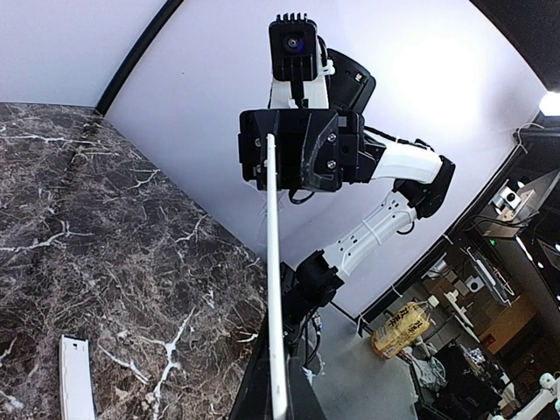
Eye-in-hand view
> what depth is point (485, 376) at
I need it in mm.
roughly 2555mm
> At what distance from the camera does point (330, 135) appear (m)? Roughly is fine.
roughly 0.22m
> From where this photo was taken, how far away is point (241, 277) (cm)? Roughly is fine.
roughly 62cm
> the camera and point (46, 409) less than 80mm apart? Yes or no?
no
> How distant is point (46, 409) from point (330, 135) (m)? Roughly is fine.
roughly 0.35m
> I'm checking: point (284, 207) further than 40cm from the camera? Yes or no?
yes
